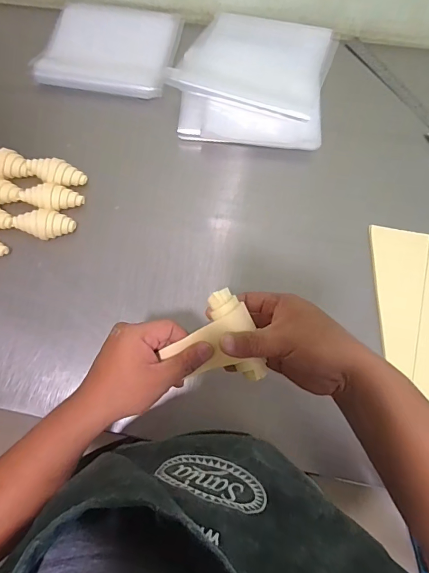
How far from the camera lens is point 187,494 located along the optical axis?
305 millimetres

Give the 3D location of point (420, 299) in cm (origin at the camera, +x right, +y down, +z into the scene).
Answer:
(30.8, 1.7, 59.1)

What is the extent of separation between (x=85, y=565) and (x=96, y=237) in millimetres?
473

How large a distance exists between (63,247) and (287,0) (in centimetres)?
63.1

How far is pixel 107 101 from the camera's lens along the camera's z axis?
695 millimetres

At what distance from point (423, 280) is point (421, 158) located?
0.780 feet

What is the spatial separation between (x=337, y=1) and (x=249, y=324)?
2.265ft

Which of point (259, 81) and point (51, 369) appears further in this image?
point (259, 81)

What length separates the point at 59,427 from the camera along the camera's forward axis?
35.5 cm

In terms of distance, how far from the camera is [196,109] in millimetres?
651

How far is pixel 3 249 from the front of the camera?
0.580 meters

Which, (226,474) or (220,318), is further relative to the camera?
(220,318)

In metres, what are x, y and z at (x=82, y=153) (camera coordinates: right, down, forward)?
(-0.237, -0.237, 0.650)

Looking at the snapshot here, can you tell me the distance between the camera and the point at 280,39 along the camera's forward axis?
0.714 metres

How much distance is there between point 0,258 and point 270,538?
548 millimetres

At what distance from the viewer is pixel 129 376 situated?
1.154ft

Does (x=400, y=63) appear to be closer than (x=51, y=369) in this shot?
No

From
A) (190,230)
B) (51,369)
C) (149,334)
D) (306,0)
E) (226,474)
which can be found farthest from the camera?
(306,0)

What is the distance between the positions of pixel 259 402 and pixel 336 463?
0.164m

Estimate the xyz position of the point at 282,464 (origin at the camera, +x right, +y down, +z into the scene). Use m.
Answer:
(0.060, 0.158, 0.355)

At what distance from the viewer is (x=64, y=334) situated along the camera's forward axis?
562mm

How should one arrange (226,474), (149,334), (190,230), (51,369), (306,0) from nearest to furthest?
(226,474) < (149,334) < (51,369) < (190,230) < (306,0)

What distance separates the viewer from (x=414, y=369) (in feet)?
1.837
